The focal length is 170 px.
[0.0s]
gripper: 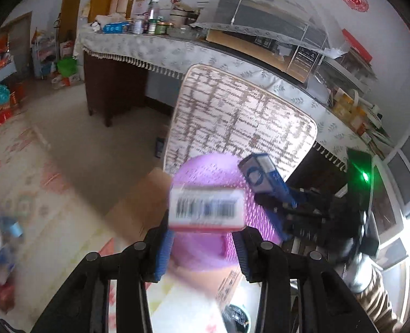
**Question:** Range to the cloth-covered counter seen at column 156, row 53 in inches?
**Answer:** 28.1

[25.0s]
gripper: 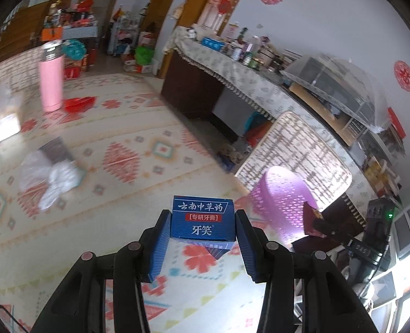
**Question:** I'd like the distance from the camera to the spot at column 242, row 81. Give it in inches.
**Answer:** 38.9

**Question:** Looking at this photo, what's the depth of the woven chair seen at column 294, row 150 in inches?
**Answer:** 23.4

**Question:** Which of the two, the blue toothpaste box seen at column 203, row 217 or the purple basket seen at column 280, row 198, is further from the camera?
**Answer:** purple basket

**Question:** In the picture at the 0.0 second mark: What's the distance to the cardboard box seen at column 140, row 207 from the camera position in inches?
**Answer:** 18.3

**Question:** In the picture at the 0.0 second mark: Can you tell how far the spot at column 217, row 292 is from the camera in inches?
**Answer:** 13.9

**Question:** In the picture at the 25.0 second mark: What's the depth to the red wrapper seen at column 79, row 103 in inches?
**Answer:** 12.1

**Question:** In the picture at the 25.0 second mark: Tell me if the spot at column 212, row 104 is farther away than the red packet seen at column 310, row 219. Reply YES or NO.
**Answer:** YES

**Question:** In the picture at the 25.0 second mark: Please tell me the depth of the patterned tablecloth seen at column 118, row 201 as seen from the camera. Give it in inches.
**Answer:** 9.0

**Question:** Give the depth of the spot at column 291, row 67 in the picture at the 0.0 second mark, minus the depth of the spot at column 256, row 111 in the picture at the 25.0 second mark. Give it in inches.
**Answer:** -30.3

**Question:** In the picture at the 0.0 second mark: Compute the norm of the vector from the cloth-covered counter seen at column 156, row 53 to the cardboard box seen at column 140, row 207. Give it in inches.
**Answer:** 30.5

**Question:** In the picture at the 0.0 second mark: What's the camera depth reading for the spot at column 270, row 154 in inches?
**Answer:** 17.8

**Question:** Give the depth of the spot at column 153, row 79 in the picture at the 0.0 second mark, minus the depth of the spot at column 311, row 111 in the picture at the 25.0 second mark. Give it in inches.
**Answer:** 26.9

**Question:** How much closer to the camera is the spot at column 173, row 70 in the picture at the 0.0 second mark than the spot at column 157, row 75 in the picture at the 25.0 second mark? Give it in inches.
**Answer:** 69.0

